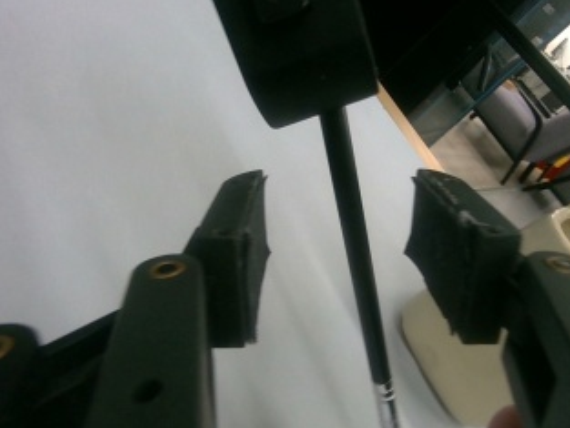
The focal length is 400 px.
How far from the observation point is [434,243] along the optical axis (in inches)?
3.50

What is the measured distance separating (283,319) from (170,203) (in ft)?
0.27

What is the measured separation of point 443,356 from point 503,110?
321.4 centimetres

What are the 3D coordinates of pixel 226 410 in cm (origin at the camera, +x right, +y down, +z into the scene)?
(-2.3, 7.7, 15.6)

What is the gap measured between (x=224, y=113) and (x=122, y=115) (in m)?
0.07

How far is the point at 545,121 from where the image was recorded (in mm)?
2785

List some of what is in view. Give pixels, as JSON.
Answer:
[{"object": "rod", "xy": [357, 261]}]

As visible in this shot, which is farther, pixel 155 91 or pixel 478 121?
pixel 478 121

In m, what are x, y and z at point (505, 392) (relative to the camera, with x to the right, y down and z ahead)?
(0.110, 0.089, 0.188)

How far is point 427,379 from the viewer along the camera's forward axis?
0.744 ft

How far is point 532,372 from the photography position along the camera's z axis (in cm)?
6.4

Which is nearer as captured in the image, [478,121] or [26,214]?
[26,214]

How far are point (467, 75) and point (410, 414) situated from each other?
4.847ft

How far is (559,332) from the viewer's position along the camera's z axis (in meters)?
0.05

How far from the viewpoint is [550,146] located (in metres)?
3.03

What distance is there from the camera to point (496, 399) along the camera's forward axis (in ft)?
0.63

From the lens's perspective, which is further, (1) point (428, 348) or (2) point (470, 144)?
(2) point (470, 144)

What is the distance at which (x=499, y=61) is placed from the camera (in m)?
1.43
